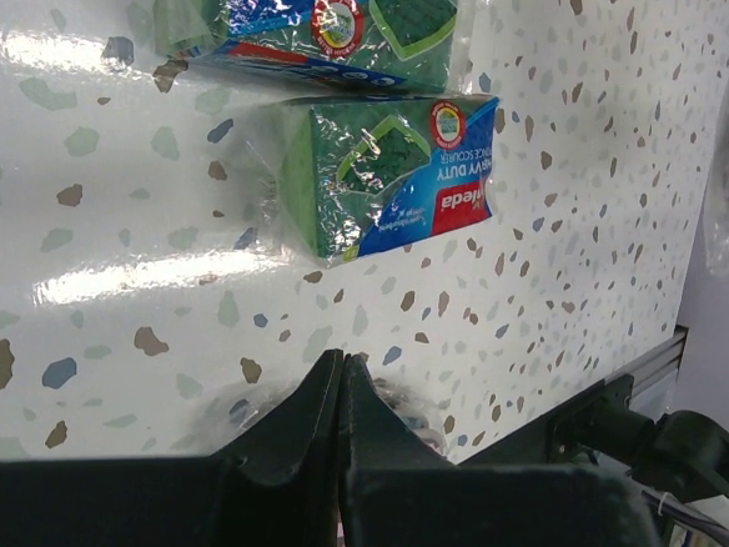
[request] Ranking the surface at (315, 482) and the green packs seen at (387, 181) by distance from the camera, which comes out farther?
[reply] green packs seen at (387, 181)
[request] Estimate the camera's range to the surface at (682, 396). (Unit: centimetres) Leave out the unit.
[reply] 79.1
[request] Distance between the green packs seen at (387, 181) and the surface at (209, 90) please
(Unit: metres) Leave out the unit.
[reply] 0.097
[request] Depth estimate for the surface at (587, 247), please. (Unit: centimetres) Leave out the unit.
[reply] 50.7
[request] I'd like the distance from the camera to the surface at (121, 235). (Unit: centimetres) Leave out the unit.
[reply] 22.6
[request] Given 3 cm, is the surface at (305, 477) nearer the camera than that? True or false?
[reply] False
